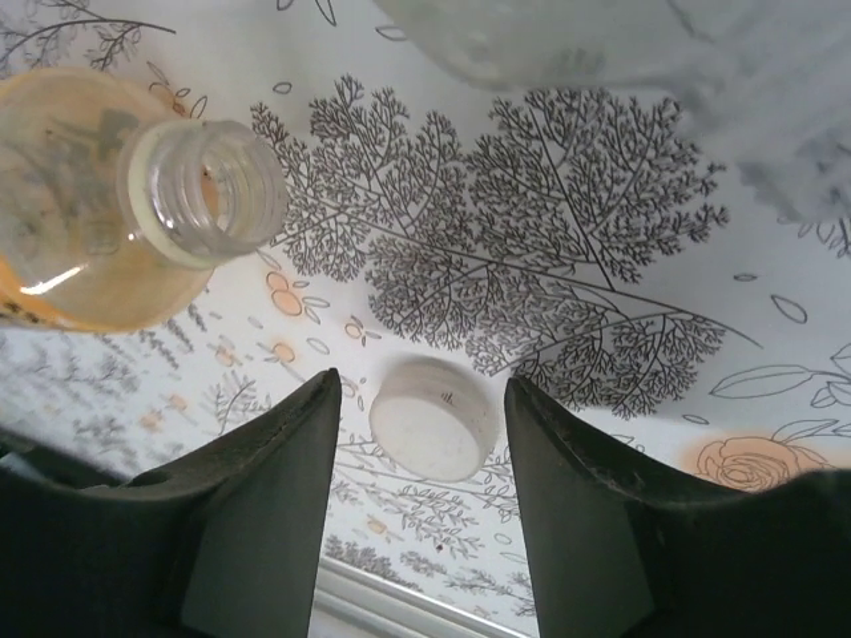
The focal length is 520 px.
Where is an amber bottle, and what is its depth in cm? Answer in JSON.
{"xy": [80, 253], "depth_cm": 11.4}
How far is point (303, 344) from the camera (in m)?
0.178
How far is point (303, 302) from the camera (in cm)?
16.6
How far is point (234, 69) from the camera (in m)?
0.128
